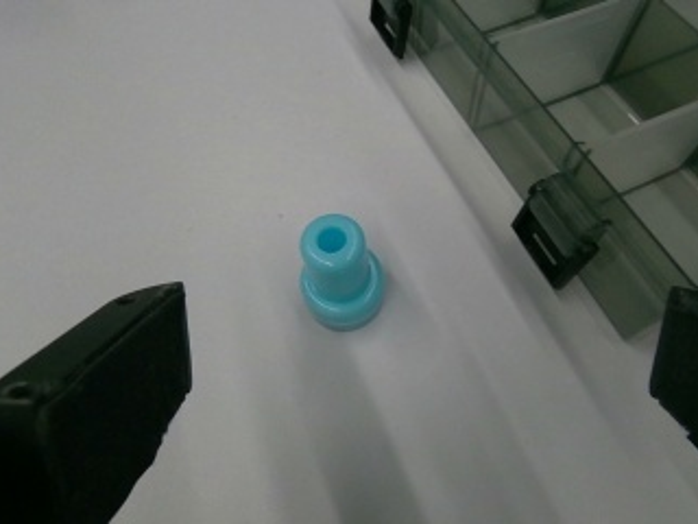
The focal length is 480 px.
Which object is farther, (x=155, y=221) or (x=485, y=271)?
(x=155, y=221)

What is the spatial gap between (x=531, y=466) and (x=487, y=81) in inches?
4.73

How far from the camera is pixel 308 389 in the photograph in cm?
14.6

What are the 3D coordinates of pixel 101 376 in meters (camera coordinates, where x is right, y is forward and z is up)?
(-0.033, 0.065, -0.015)

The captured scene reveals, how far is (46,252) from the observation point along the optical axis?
17.7 cm

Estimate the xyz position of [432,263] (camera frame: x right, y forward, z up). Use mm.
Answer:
(29, 162, 0)

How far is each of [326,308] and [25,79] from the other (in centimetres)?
18.6

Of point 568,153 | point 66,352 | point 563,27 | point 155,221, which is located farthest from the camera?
point 155,221

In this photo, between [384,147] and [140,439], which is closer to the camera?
[140,439]

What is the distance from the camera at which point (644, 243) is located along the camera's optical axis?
0.115 meters

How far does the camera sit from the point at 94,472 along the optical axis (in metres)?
0.063

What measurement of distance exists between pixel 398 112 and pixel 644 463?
149 millimetres

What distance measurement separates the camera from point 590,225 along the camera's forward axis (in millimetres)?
126

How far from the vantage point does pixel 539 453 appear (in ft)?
0.432

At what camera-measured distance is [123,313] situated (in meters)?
0.077

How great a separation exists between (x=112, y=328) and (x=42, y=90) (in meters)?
0.196

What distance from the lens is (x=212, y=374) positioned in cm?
15.1

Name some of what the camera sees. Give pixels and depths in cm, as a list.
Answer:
- plug (343, 271): 12.5 cm
